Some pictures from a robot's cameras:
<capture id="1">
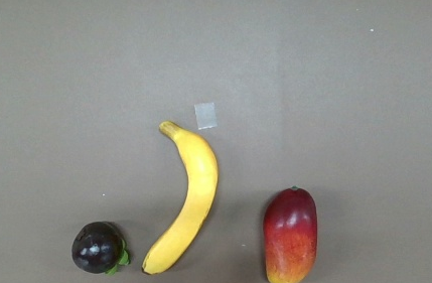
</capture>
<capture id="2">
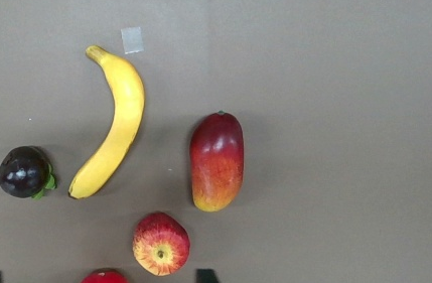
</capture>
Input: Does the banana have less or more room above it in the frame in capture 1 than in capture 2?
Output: More
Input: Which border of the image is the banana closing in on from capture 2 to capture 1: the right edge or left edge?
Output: Right edge
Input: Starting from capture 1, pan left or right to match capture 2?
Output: Right
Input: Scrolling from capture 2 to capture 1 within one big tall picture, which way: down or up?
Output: Up
